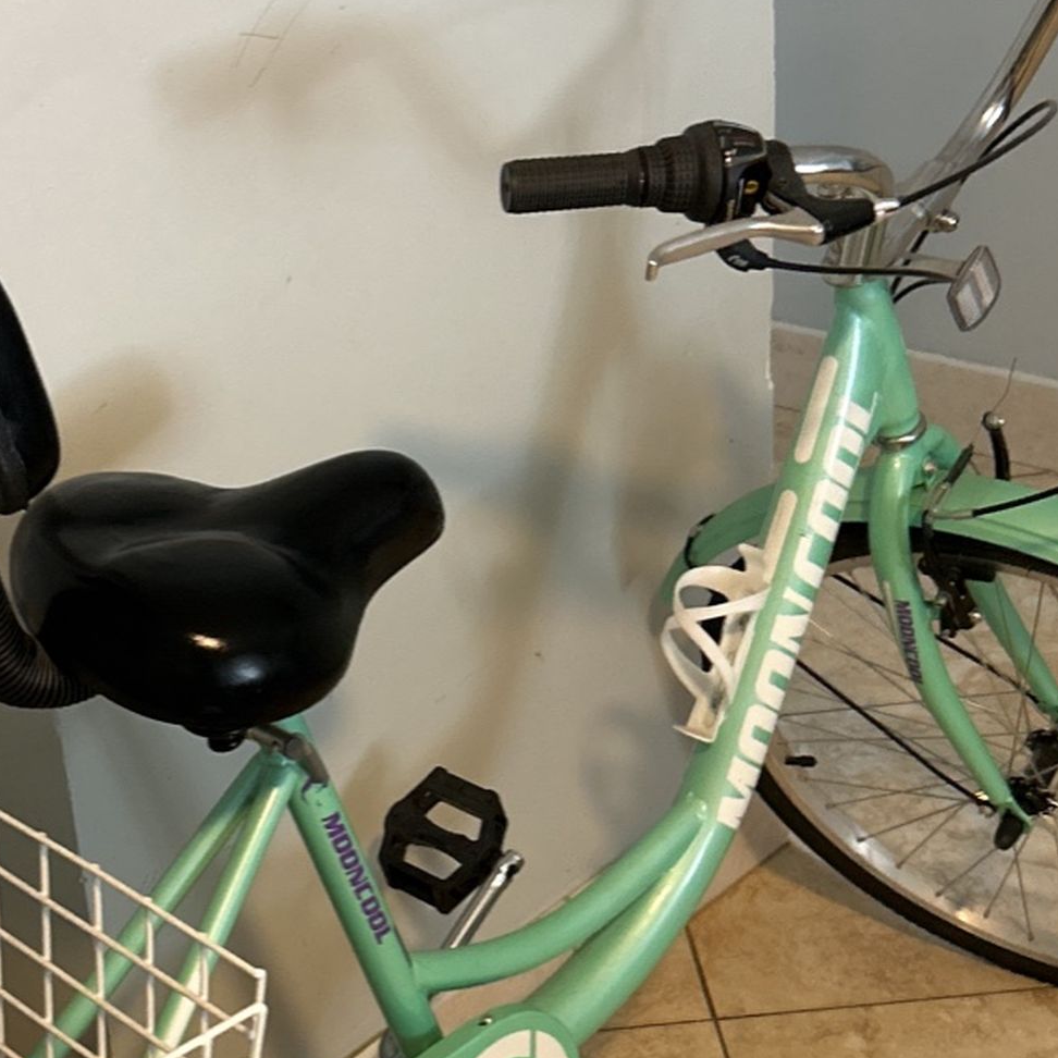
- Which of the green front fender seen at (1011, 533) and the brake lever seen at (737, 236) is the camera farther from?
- The green front fender, I'd say.
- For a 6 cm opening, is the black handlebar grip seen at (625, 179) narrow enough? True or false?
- True
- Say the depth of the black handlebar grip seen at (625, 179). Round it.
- It's roughly 171 cm from the lens.
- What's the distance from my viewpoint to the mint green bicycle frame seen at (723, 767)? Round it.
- Close to 193 cm.
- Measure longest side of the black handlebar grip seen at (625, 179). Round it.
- Best guess, 13 cm.
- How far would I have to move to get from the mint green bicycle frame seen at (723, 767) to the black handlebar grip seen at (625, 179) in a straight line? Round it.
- They're about 41 cm apart.
